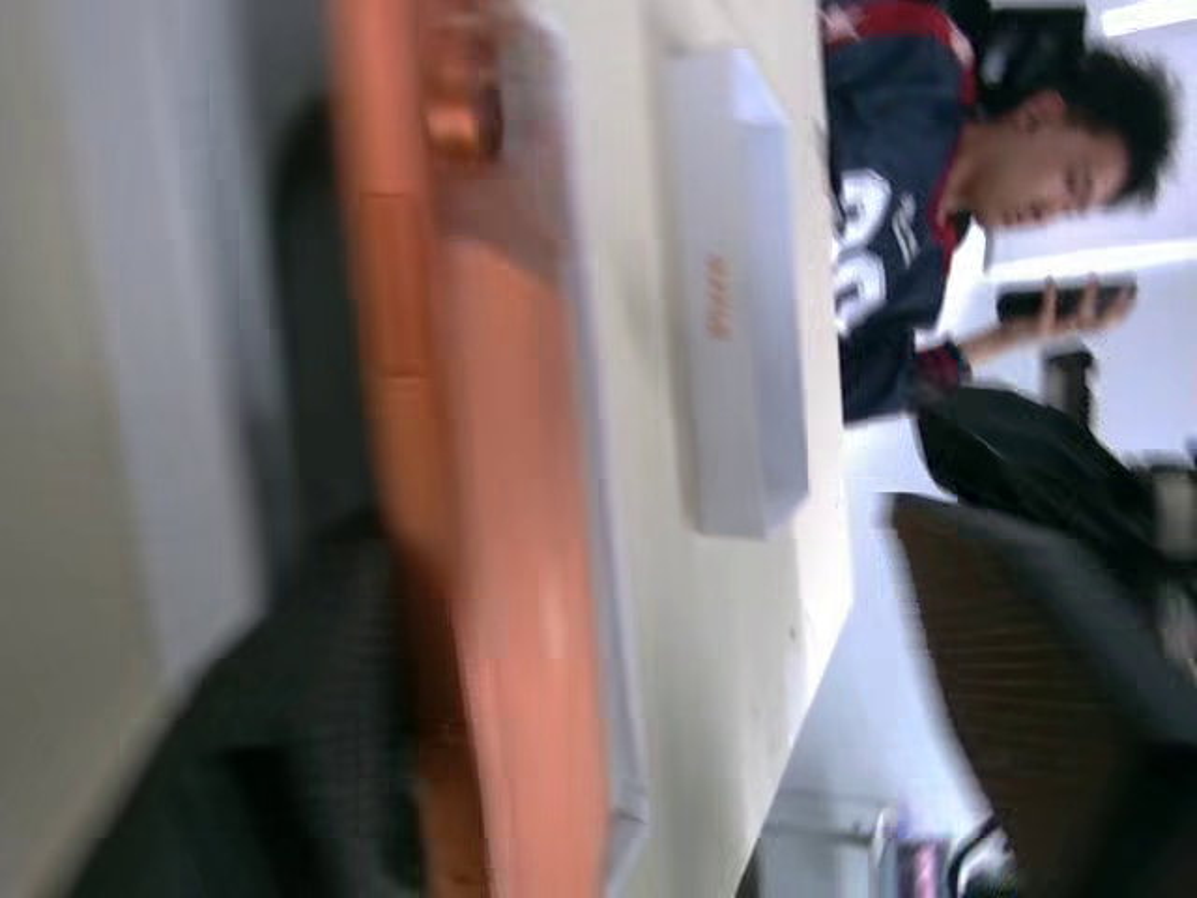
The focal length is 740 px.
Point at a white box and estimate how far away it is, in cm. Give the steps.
Pixel: (730, 130)
Edges: (723, 49), (750, 536)
Apparent span = √((750 − 723)² + (536 − 49)²) = 488 px
Physical span ≈ 18.9 cm
Depth = focal length × physical span ÷ apparent span = 740 × 18.9 ÷ 488 = 28.7 cm
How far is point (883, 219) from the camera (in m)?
0.931
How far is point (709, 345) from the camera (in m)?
0.295
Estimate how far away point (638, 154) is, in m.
0.265
